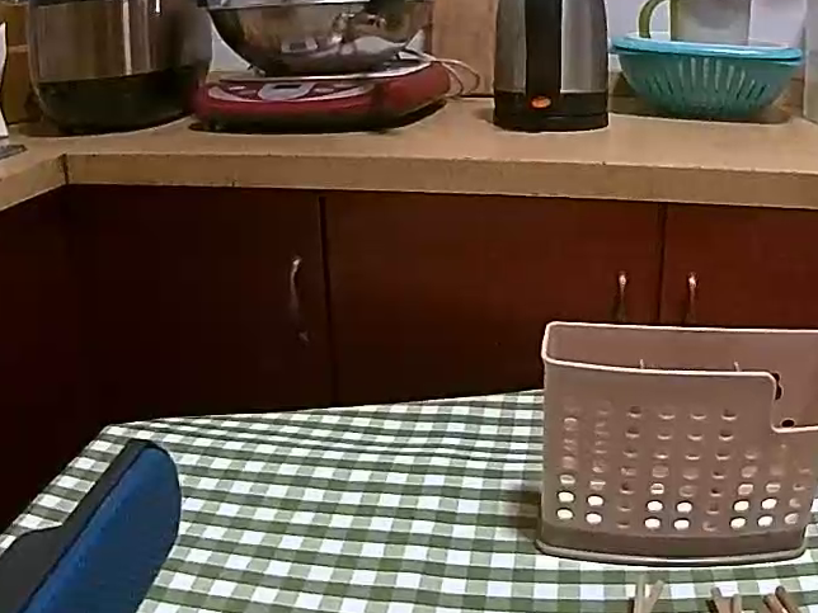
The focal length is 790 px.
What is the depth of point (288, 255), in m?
0.87
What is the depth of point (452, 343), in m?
0.87
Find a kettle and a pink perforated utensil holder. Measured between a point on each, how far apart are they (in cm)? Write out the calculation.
Kettle: pixel (551, 71), depth ≈ 92.4 cm
Pink perforated utensil holder: pixel (685, 443), depth ≈ 44.7 cm
Difference across the image ≈ 32.1 cm
Depth difference = 92.4 − 44.7 = 47.7 cm
Distance = √(difference across the image² + depth difference²) = √(32.1² + 47.7²) = 57.5 cm
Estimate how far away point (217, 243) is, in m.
0.88
